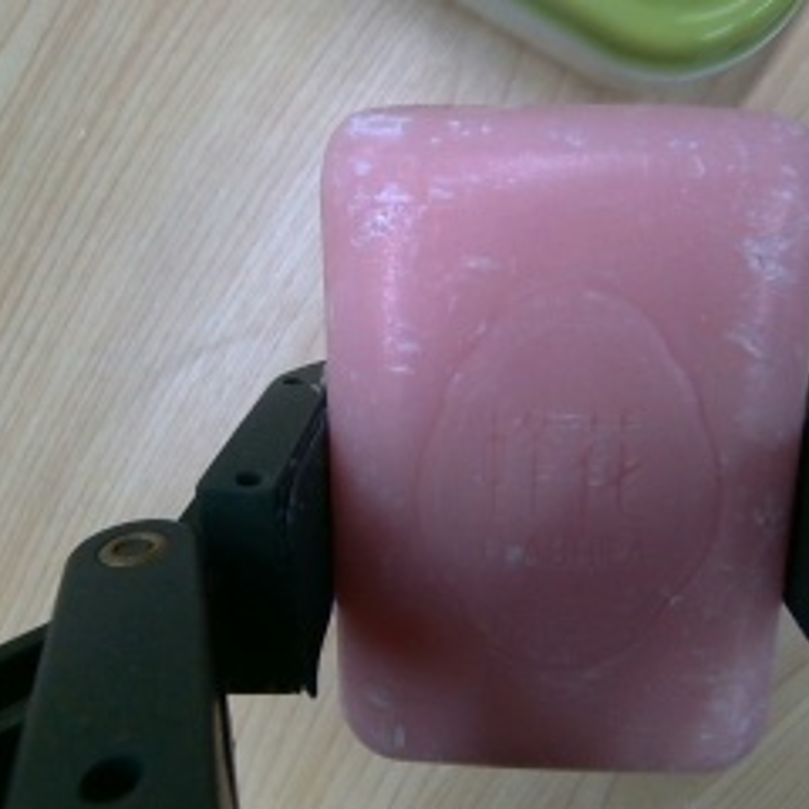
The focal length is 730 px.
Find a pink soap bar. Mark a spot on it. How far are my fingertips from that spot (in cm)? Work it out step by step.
Where the fingertips would meet: pixel (534, 453), depth: about 11.4 cm
Pink soap bar: pixel (567, 443), depth: about 7.3 cm
Ahead = object depth - fingertip depth = 7.3 - 11.4 = -4.1 cm
Right of the fingertips: about 0.0 cm
Down from the fingertips: about -0.4 cm
Total distance = sqrt(ahead^2 + right^2 + down^2) = sqrt((-4.1)^2 + 0.0^2 + (-0.4)^2) = 4.1 cm
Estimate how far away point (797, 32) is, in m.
0.14
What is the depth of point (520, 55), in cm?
14.2
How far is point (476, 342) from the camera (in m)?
0.07
